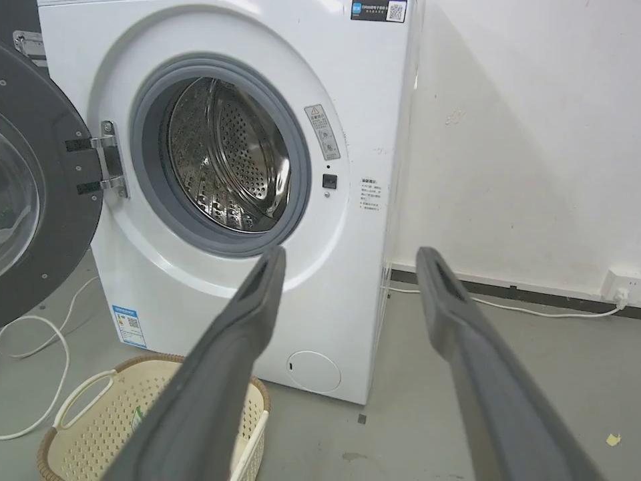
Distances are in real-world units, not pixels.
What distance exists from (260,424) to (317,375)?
0.648ft

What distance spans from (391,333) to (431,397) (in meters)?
0.21

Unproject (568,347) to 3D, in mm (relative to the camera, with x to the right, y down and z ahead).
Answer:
(669, 289, 834)

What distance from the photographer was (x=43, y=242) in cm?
55.4

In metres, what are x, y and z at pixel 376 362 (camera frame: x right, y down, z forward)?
(0.139, 0.298, 0.801)

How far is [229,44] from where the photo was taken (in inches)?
18.49

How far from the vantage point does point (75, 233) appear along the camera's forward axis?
1.935ft

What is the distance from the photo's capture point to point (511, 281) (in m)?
1.00

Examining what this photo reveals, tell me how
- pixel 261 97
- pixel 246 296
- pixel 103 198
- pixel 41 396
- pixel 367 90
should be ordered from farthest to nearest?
1. pixel 41 396
2. pixel 103 198
3. pixel 261 97
4. pixel 367 90
5. pixel 246 296

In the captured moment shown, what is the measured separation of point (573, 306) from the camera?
0.96 meters

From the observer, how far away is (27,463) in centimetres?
58.2

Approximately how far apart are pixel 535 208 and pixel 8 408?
1.35 metres

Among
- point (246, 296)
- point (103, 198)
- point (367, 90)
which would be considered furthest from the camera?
point (103, 198)

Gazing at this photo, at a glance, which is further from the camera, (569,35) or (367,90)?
(569,35)

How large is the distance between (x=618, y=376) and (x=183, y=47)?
114.8 centimetres

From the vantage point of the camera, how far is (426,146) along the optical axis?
92.4 centimetres

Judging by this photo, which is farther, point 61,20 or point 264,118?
point 264,118

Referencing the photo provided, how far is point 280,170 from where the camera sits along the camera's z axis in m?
0.92

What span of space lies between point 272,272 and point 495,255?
1049 mm

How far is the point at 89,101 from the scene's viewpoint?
1.867ft

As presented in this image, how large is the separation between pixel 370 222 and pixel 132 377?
1.664ft

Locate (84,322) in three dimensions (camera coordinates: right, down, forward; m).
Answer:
(-0.650, 0.225, 0.936)

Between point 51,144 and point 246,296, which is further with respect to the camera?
point 51,144
